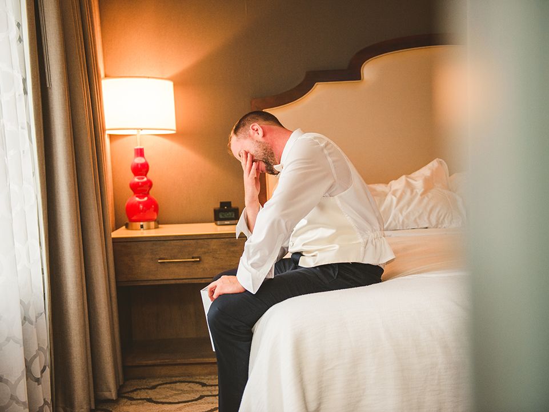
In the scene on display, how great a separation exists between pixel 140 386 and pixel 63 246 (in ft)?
2.93

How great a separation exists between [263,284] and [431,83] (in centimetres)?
189

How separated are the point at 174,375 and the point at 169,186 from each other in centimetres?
114

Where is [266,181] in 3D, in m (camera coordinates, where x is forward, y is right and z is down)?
(2.79, -0.05, -0.15)

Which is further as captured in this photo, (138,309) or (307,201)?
(138,309)

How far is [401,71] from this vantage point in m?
2.79

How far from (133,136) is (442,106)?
276 cm

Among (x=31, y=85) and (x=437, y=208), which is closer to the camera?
(x=31, y=85)

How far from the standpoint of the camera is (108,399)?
2056 millimetres

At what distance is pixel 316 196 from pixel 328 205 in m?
0.15

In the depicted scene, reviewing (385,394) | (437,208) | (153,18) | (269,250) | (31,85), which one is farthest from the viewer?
(153,18)

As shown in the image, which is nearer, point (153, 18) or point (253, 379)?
point (253, 379)

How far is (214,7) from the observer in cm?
280

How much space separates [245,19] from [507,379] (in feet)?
9.55

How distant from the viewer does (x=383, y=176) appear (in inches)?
111

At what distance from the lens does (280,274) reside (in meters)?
1.48

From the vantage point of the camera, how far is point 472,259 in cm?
21

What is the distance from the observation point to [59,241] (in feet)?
5.89

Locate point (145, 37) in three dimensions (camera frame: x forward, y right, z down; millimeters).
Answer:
(2781, -808, -1055)

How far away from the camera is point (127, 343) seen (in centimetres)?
268

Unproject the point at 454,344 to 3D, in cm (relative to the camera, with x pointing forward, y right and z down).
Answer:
(108, 44, 34)

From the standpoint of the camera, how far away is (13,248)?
149 centimetres

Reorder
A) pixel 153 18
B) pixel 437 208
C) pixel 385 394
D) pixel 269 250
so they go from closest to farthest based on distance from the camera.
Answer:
pixel 385 394 → pixel 269 250 → pixel 437 208 → pixel 153 18
